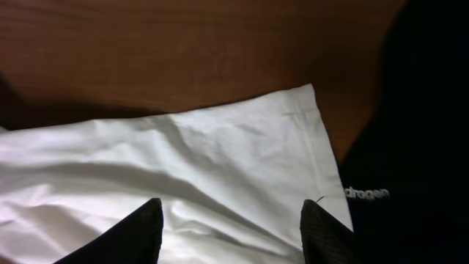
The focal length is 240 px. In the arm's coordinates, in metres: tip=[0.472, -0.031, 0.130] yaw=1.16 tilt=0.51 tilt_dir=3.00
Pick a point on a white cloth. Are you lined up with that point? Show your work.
White cloth: at (233, 160)
Spot straight below the gripper: (254, 175)
Gap right in the picture ≈ -0.021 m
Gap up in the picture ≈ 0.014 m
Picture right, in the arm's axes = (cos(yaw), sin(yaw)) = (cos(1.16), sin(1.16)) = (0.399, 0.917)
Picture up, in the arm's axes = (-sin(yaw), cos(yaw)) = (-0.917, 0.399)
Move = gap right × picture right + gap up × picture up = -0.021 × (0.399, 0.917) + 0.014 × (-0.917, 0.399) = (-0.021, -0.014) m
Goal = tip + move = (0.472, -0.031) + (-0.021, -0.014) = (0.451, -0.045) m
Length of the move = √((-0.021)² + (-0.014)²) = 0.025 m
Lined up (within 0.02 m)? 0.025 ≥ 0.02, so no
